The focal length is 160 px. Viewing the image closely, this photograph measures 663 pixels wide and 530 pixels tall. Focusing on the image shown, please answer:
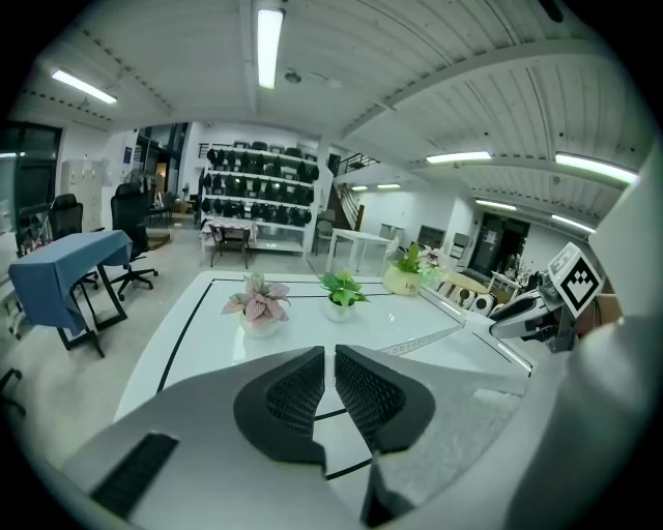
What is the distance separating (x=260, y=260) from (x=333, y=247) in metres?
1.31

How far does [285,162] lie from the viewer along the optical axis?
252.5 centimetres

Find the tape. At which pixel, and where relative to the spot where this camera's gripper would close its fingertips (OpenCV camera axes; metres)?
(420, 343), offset (0.174, 0.099, 0.161)

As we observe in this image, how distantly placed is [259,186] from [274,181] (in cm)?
27.6

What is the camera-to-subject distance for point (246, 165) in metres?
2.23

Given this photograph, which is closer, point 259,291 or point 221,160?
point 259,291

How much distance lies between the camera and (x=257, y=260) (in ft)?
8.64

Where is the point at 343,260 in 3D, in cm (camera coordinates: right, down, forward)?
(31.9, -16.3, 352.9)

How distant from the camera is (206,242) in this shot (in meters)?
2.41

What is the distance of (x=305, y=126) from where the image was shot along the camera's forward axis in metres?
2.59

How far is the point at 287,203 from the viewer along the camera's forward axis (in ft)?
9.01

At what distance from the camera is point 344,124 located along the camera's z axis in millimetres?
2567

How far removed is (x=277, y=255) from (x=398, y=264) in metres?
2.96

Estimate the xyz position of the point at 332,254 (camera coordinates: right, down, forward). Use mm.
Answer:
(44, -223, 2587)

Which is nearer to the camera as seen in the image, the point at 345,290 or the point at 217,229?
the point at 345,290

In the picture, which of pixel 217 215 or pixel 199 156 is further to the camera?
pixel 199 156

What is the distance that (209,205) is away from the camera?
2229 mm

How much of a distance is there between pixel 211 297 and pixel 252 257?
2710 mm
